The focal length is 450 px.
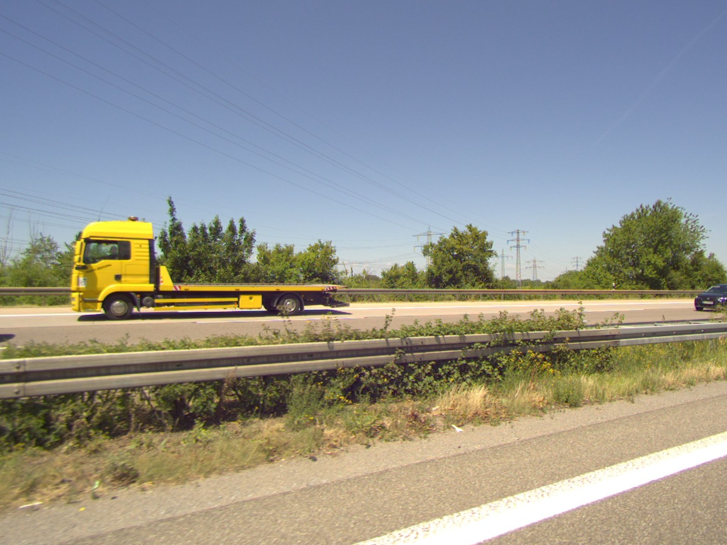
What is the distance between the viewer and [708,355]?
7.91 meters

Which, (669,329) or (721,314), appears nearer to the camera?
(669,329)

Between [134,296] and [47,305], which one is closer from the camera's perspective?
[47,305]

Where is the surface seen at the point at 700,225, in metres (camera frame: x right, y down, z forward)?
(37.86, -5.06, 49.84)

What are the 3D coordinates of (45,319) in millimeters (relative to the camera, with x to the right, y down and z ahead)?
(-6911, 988, 9975)

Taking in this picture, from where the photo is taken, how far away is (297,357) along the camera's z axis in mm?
4883

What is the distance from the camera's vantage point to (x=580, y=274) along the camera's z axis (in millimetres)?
45682

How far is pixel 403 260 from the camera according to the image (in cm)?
3588

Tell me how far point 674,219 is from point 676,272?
6.52m

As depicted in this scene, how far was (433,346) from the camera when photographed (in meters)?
5.78

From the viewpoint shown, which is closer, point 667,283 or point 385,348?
point 385,348

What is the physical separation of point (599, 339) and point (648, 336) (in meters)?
1.41

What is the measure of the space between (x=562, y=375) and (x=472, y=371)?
1.42 m

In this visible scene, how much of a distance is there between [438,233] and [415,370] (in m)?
29.8

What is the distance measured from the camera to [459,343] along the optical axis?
598 cm

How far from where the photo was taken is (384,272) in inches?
1369

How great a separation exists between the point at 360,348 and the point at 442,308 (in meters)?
15.2

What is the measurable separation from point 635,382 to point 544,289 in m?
31.7

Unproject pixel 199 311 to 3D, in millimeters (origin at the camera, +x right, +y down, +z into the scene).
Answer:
(-5974, 1345, 16607)

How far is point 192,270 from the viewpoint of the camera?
1528 centimetres

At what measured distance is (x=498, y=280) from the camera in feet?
116

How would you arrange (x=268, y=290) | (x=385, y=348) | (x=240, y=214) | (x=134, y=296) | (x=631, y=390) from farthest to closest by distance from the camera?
(x=240, y=214) → (x=268, y=290) → (x=134, y=296) → (x=631, y=390) → (x=385, y=348)

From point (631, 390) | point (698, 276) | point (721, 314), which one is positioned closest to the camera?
point (631, 390)
